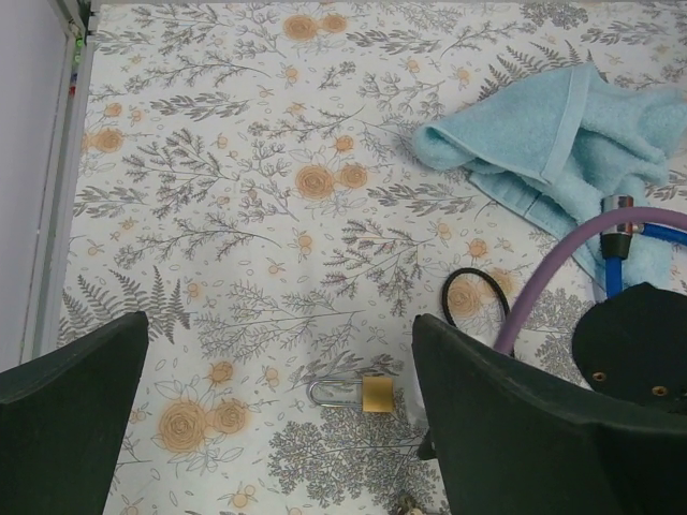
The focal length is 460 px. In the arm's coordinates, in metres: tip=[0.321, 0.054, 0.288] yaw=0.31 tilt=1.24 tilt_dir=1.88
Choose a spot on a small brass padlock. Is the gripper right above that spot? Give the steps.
Small brass padlock: at (377, 401)
Going straight down, the gripper lands at: (279, 394)
Error right in the image ≈ 0.083 m
Error up in the image ≈ -0.007 m
Image right, in the arm's axes = (cos(yaw), sin(yaw)) = (cos(0.31), sin(0.31)) = (0.952, 0.305)
Image up, in the arm's axes = (-sin(yaw), cos(yaw)) = (-0.305, 0.952)
Move = error right * image right + error up * image up = 0.083 * (0.952, 0.305) + (-0.007) * (-0.305, 0.952) = (0.081, 0.019) m
Goal = tip + move = (0.321, 0.054) + (0.081, 0.019) = (0.402, 0.073) m
Length of the move = sqrt(0.081^2 + 0.019^2) = 0.083 m
Lined up (within 0.02 m)? 0.083 >= 0.02, so no
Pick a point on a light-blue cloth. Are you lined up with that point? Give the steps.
Light-blue cloth: at (567, 140)
Going straight down, the gripper lands at: (279, 394)
Error right in the image ≈ 0.272 m
Error up in the image ≈ 0.230 m
Image right, in the arm's axes = (cos(yaw), sin(yaw)) = (cos(0.31), sin(0.31)) = (0.952, 0.305)
Image up, in the arm's axes = (-sin(yaw), cos(yaw)) = (-0.305, 0.952)
Move = error right * image right + error up * image up = 0.272 * (0.952, 0.305) + 0.230 * (-0.305, 0.952) = (0.189, 0.302) m
Goal = tip + move = (0.321, 0.054) + (0.189, 0.302) = (0.510, 0.356) m
Length of the move = sqrt(0.189^2 + 0.302^2) = 0.356 m
Lined up (within 0.02 m)? 0.356 >= 0.02, so no
